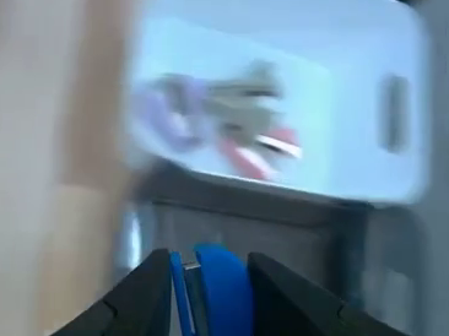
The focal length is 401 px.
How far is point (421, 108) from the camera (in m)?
0.269
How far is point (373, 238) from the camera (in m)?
0.293
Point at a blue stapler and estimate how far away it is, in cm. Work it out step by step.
Pixel: (217, 320)
Opposite edges: (182, 332), (251, 321)
Span in pixels = √((251 − 182)² + (332 − 321)²) = 70 px
True span ≈ 1.7 cm
Depth = focal length × true span ÷ span in pixels = 401 × 1.7 ÷ 70 = 9.7 cm
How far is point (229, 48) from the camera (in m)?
0.311
